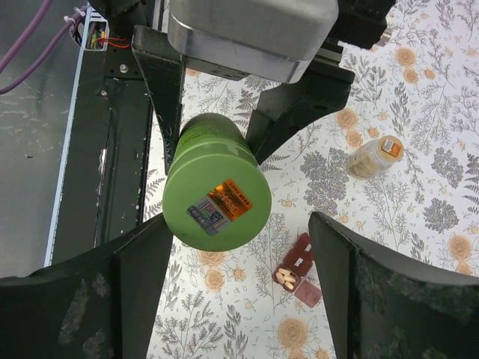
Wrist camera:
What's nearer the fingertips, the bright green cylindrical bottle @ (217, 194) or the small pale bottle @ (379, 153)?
bright green cylindrical bottle
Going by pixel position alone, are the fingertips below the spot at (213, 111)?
yes
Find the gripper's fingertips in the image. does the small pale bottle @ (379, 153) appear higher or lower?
higher
